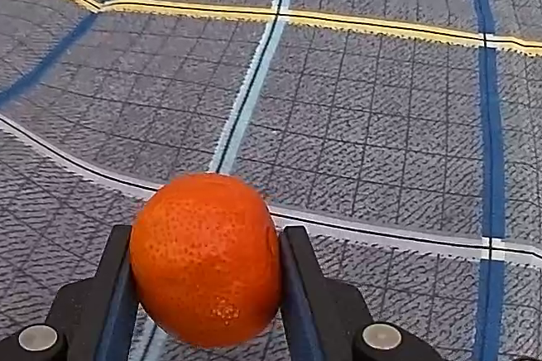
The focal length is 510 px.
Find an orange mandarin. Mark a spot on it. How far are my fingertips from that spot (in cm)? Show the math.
Where the fingertips would meet: pixel (211, 249), depth ≈ 12.9 cm
Orange mandarin: pixel (207, 261), depth ≈ 9.7 cm
Forward = object depth - fingertip depth = 9.7 - 12.9 = -3.2 cm
Right of the fingertips ≈ -0.1 cm
Down from the fingertips ≈ -0.7 cm
Straight-line distance = sqrt(forward^2 + right^2 + down^2) = sqrt((-3.2)^2 + (-0.1)^2 + (-0.7)^2) = 3.3 cm
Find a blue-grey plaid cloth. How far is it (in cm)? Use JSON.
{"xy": [459, 127], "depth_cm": 18.7}
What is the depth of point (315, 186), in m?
0.182
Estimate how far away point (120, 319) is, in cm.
9.1
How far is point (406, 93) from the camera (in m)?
0.204
